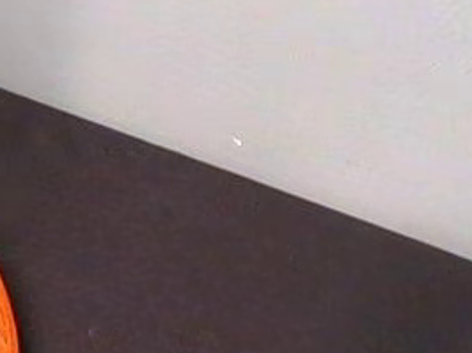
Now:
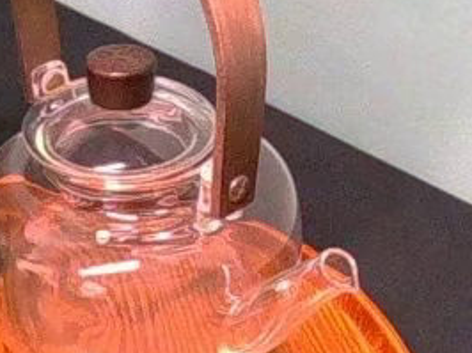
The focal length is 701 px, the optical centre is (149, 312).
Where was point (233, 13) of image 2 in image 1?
out of view
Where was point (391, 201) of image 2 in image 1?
[18, 129]
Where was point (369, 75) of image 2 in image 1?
out of view
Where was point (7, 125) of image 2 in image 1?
out of view
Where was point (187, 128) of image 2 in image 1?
out of view
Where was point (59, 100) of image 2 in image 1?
out of view
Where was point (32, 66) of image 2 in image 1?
out of view
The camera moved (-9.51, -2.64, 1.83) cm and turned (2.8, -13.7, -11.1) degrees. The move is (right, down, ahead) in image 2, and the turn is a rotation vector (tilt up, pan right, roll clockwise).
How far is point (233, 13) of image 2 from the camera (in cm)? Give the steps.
Same point in image 1: out of view, so can't triangulate
Depth by eye ≈ 19.9 cm
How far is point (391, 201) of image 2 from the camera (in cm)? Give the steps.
Same point in image 1: (18, 129)
Lens distortion: small
Without the rotation = (18, 129) rotated by (-2.8, 13.7, 11.1) degrees = (220, 162)
Parallax in x = 220 - 391 = -171 px
Pixels from centre = 220 - 149 = 71 px
Depth = (focal length * move right - pixels from centre * move ahead) / parallax = (701 * (-9.51) - 71 * 1.83) / (-171) = (-6666.51 - 129.93) / (-171) = -6796.44 / (-171) = 39.7 cm
